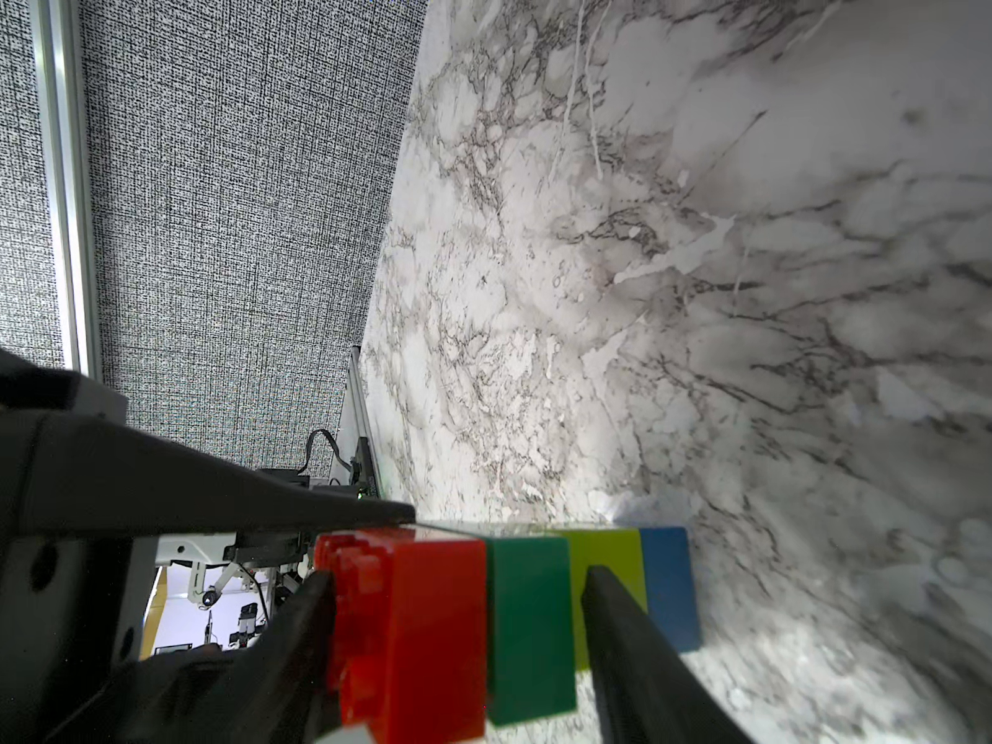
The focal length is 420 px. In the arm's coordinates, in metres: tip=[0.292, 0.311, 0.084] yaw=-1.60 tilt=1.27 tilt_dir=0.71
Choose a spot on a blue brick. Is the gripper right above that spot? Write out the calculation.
Blue brick: pixel (666, 580)
Going straight down, the gripper lands at: (644, 581)
Gap right in the picture ~ 0.001 m
Gap up in the picture ~ 0.000 m
Picture right, in the arm's axes = (cos(yaw), sin(yaw)) = (cos(-1.60), sin(-1.60)) = (-0.029, -1.000)
Picture up, in the arm's axes = (-sin(yaw), cos(yaw)) = (1.000, -0.029)
Move = gap right * picture right + gap up * picture up = 0.001 * (-0.029, -1.000) + 0.000 * (1.000, -0.029) = (0.000, -0.001) m
Goal = tip + move = (0.292, 0.311) + (0.000, -0.001) = (0.292, 0.310) m
Distance to move = sqrt(0.000**2 + (-0.001)**2) = 0.001 m
Lined up (within 0.02 m)? 0.001 < 0.02, so yes
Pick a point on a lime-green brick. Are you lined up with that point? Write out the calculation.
Lime-green brick: pixel (611, 547)
Going straight down, the gripper lands at: (644, 581)
Gap right in the picture ~ 0.002 m
Gap up in the picture ~ 0.009 m
Picture right, in the arm's axes = (cos(yaw), sin(yaw)) = (cos(-1.60), sin(-1.60)) = (-0.029, -1.000)
Picture up, in the arm's axes = (-sin(yaw), cos(yaw)) = (1.000, -0.029)
Move = gap right * picture right + gap up * picture up = 0.002 * (-0.029, -1.000) + 0.009 * (1.000, -0.029) = (0.009, -0.002) m
Goal = tip + move = (0.292, 0.311) + (0.009, -0.002) = (0.301, 0.309) m
Distance to move = sqrt(0.009**2 + (-0.002)**2) = 0.009 m
Lined up (within 0.02 m)? 0.009 < 0.02, so yes
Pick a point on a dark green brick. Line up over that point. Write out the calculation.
Dark green brick: pixel (527, 619)
Going straight down, the gripper lands at: (644, 581)
Gap right in the picture ~ 0.015 m (measured in the arm's xy plane; from this camera angle, the point appears left of the landing spot)
Gap up in the picture ~ -0.002 m
Picture right, in the arm's axes = (cos(yaw), sin(yaw)) = (cos(-1.60), sin(-1.60)) = (-0.029, -1.000)
Picture up, in the arm's axes = (-sin(yaw), cos(yaw)) = (1.000, -0.029)
Move = gap right * picture right + gap up * picture up = 0.015 * (-0.029, -1.000) + (-0.002) * (1.000, -0.029) = (-0.002, -0.015) m
Goal = tip + move = (0.292, 0.311) + (-0.002, -0.015) = (0.290, 0.296) m
Distance to move = sqrt((-0.002)**2 + (-0.015)**2) = 0.015 m
Lined up before moving (within 0.02 m)? 0.015 < 0.02, so yes
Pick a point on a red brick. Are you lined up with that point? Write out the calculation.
Red brick: pixel (431, 619)
Going straight down, the gripper lands at: (644, 581)
Gap right in the picture ~ 0.014 m (measured in the arm's xy plane; from this camera angle, the point appears left of the landing spot)
Gap up in the picture ~ -0.001 m
Picture right, in the arm's axes = (cos(yaw), sin(yaw)) = (cos(-1.60), sin(-1.60)) = (-0.029, -1.000)
Picture up, in the arm's axes = (-sin(yaw), cos(yaw)) = (1.000, -0.029)
Move = gap right * picture right + gap up * picture up = 0.014 * (-0.029, -1.000) + (-0.001) * (1.000, -0.029) = (-0.001, -0.014) m
Goal = tip + move = (0.292, 0.311) + (-0.001, -0.014) = (0.291, 0.297) m
Distance to move = sqrt((-0.001)**2 + (-0.014)**2) = 0.014 m
Lined up (within 0.02 m)? 0.014 < 0.02, so yes
